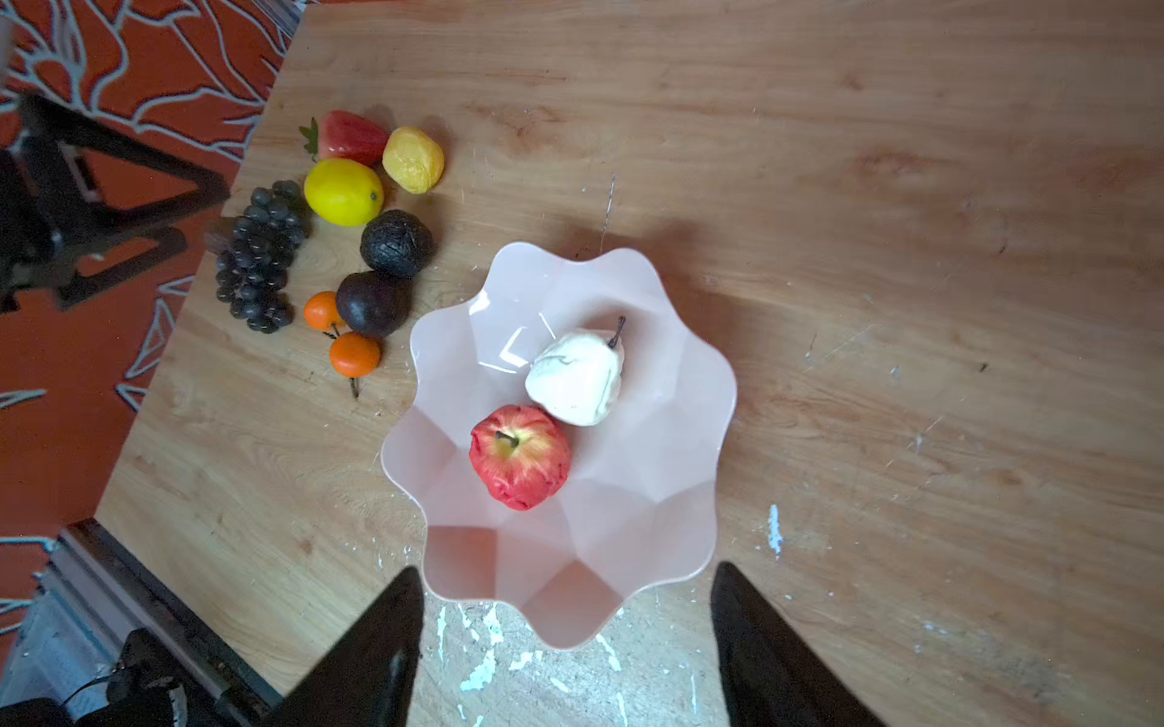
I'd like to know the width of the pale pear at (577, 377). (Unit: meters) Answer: 0.066m.
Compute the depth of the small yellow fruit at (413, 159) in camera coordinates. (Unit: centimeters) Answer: 39.9cm.
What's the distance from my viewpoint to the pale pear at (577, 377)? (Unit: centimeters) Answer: 26.6cm.
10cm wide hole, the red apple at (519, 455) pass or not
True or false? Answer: True.
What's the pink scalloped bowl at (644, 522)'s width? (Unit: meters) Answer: 0.239m.
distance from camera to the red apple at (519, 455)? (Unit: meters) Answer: 0.270m.
